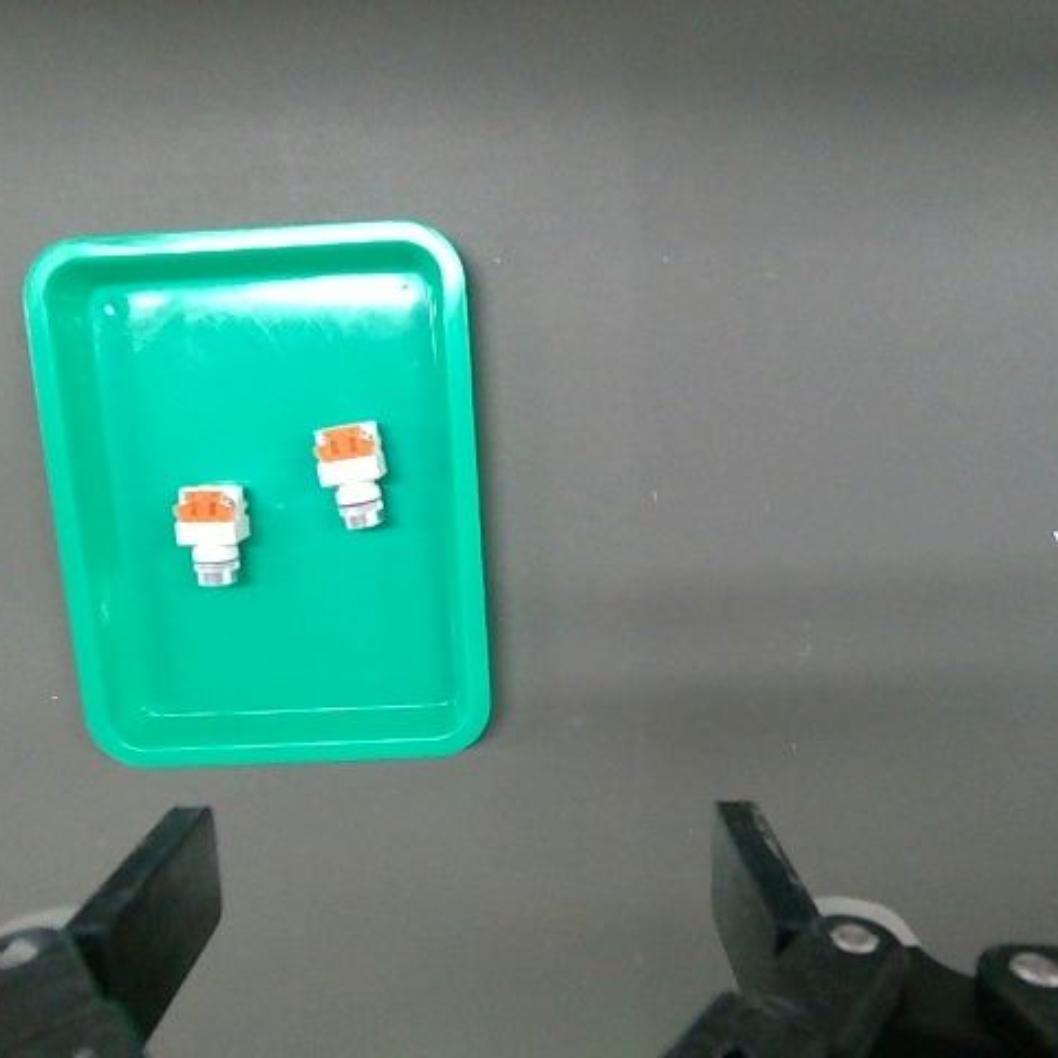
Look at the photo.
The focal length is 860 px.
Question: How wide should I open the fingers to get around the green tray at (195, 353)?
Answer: 26.5 centimetres

